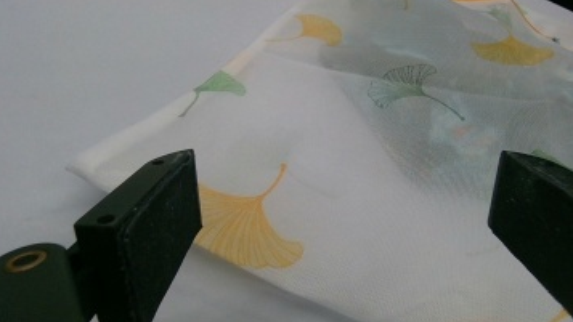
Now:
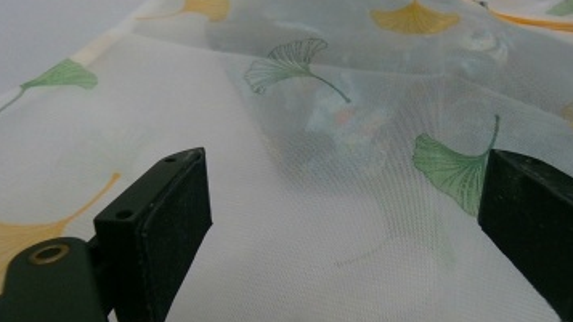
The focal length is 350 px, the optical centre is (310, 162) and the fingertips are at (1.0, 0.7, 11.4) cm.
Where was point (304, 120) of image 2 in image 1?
[426, 133]
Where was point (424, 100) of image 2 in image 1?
[531, 122]
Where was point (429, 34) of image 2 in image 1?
[527, 65]
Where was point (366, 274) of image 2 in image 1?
[494, 265]
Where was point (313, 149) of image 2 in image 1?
[437, 158]
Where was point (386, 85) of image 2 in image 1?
[494, 107]
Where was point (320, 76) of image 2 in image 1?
[433, 96]
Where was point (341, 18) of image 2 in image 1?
[444, 48]
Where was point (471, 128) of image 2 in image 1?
out of view
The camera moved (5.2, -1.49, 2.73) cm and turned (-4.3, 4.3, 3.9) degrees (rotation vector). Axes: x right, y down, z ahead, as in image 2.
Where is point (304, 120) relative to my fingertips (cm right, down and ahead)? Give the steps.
Same point in image 1: (426, 133)
Lens distortion: small
Corrected for the turn = (426, 133) rotated by (4.3, -4.3, -3.9) degrees = (395, 100)
Parallax in x = 395 - 304 = 91 px
Pixels from centre = 395 - 310 = 85 px
Depth = (focal length * move right - pixels from centre * move ahead) / parallax = (350 * 5.2 - 85 * 2.73) / 91 = (1820 - 232.05) / 91 = 1587.95 / 91 = 17.4 cm
Right of the camera = (x - centre x) * depth / focal length = (304 - 310) * 17.4 / 350 = -0.3 cm
Down from the camera = (y - centre y) * depth / focal length = (120 - 162) * 17.4 / 350 = -2.1 cm
Offset = (right, down, depth) - fingertips = (-0.3, -2.1, 17.4) - (1.0, 0.7, 11.4) = (-1.3, -2.8, 6.0) cm
Between the fingers? no
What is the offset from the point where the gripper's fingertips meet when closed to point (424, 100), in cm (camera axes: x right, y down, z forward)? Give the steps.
Same point in image 1: (531, 122)
Lens distortion: small
Corrected for the turn = (531, 122) rotated by (4.3, -4.3, -3.9) degrees = (494, 84)
Parallax in x = 494 - 424 = 70 px
Pixels from centre = 494 - 310 = 184 px
Depth = (focal length * move right - pixels from centre * move ahead) / parallax = (350 * 5.2 - 184 * 2.73) / 70 = (1820 - 502.32) / 70 = 1317.68 / 70 = 18.8 cm
Right of the camera = (x - centre x) * depth / focal length = (424 - 310) * 18.8 / 350 = 6.1 cm
Down from the camera = (y - centre y) * depth / focal length = (100 - 162) * 18.8 / 350 = -3.3 cm
Offset = (right, down, depth) - fingertips = (6.1, -3.3, 18.8) - (1.0, 0.7, 11.4) = (5.1, -4.0, 7.4) cm
Between the fingers? no
